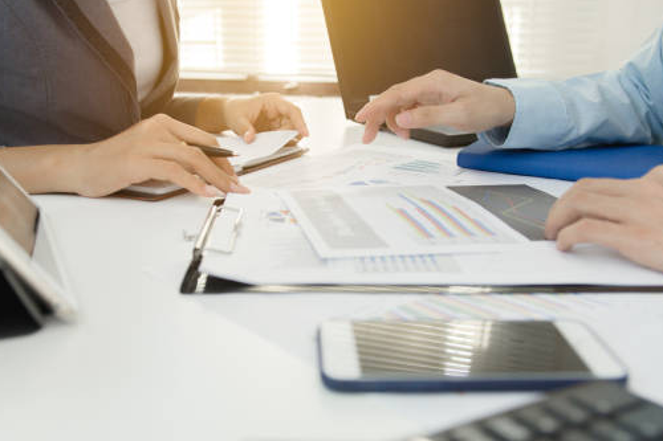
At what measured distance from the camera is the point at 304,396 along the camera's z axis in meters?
0.30

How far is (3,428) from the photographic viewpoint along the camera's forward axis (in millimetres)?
265

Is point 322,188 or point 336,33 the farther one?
point 336,33

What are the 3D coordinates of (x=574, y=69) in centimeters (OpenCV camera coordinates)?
(79, -49, 194)

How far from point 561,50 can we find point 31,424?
1.98m

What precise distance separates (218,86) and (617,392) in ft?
6.36

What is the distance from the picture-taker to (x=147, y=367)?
32 centimetres

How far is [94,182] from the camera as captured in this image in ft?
2.14

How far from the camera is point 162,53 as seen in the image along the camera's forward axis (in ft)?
3.70

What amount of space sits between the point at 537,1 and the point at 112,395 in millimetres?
1944

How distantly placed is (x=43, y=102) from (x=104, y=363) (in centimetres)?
69

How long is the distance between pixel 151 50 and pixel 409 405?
3.23ft

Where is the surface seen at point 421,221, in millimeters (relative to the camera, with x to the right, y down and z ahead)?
(81, 1, 534)

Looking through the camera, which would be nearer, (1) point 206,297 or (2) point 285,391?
(2) point 285,391

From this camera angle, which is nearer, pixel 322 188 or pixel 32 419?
pixel 32 419

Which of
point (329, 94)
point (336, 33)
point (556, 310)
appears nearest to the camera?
point (556, 310)

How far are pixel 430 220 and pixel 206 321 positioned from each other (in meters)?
0.25

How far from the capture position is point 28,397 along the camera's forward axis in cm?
29

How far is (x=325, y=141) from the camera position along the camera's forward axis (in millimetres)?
1014

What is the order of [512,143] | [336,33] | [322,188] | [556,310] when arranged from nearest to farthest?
[556,310]
[322,188]
[512,143]
[336,33]

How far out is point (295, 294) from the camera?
415 mm

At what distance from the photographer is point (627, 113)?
0.87 metres

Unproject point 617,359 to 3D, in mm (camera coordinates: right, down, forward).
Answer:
(151, 74, 313)
